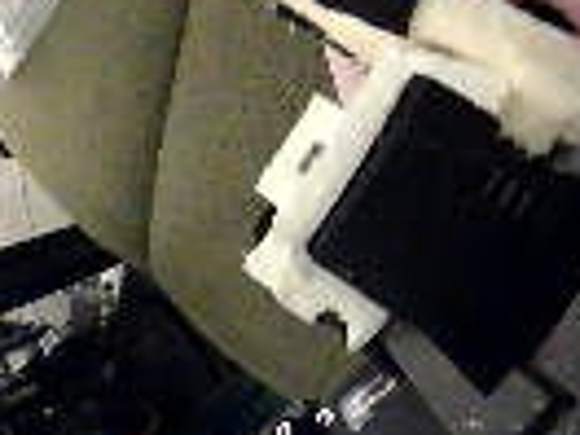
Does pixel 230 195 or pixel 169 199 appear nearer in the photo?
pixel 230 195

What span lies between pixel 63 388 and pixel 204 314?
0.401m

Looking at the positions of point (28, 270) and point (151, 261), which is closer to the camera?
point (151, 261)

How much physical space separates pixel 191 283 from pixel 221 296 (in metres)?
0.026

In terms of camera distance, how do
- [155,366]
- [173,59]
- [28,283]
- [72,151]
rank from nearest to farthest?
1. [173,59]
2. [72,151]
3. [28,283]
4. [155,366]

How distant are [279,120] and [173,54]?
0.077m

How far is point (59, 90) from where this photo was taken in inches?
7.89

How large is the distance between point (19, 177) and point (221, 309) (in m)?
1.831

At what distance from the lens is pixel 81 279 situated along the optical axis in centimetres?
33.8

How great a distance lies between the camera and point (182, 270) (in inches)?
8.07

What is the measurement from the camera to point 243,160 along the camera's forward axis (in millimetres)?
148

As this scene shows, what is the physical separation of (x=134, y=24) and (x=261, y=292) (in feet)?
0.531

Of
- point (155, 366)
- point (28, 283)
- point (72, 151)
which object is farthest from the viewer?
point (155, 366)

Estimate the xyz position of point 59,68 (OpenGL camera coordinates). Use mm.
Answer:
(-172, 102, -192)

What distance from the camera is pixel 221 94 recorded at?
141 millimetres

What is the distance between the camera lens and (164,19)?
14.3 centimetres

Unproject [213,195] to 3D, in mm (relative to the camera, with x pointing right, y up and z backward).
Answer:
(-38, 10, -165)

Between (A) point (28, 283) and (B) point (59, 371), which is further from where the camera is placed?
(B) point (59, 371)

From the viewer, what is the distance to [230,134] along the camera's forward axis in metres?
0.146

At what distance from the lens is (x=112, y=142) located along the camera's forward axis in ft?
0.629

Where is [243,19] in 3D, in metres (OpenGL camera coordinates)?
(-0.018, 0.082, -0.120)

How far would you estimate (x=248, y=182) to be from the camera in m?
0.151

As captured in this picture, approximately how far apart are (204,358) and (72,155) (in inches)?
11.26
